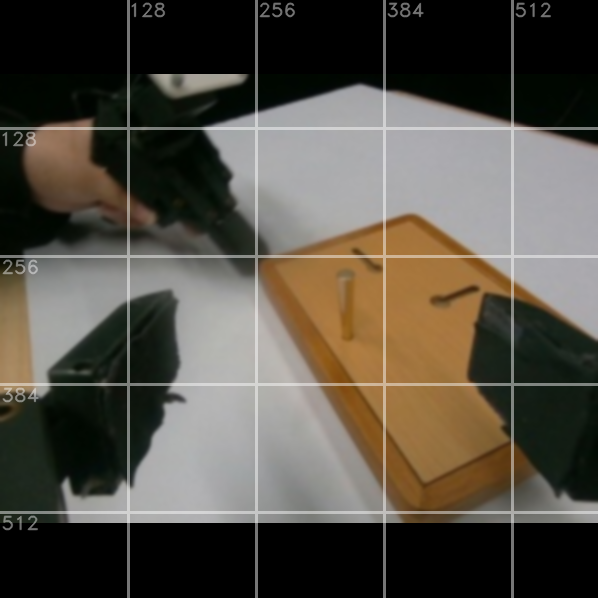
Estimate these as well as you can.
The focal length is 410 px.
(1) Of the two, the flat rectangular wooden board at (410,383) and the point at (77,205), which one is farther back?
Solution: point at (77,205)
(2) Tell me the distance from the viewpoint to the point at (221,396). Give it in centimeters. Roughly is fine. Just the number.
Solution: 21
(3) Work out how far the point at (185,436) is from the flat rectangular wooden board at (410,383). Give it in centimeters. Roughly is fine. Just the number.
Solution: 11
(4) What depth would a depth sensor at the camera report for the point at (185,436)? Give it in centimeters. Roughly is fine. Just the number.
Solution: 20
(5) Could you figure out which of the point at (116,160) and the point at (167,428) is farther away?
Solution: point at (116,160)
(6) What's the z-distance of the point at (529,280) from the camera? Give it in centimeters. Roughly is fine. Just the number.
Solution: 26
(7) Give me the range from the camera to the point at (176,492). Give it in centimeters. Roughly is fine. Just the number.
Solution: 18
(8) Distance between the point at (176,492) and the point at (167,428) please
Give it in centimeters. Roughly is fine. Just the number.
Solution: 3
